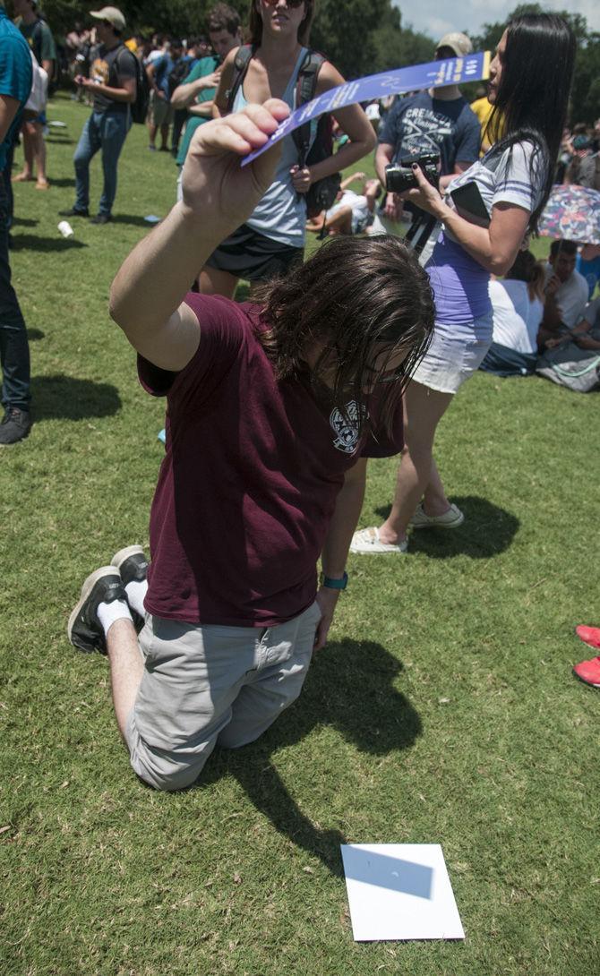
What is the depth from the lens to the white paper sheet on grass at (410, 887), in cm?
215.6
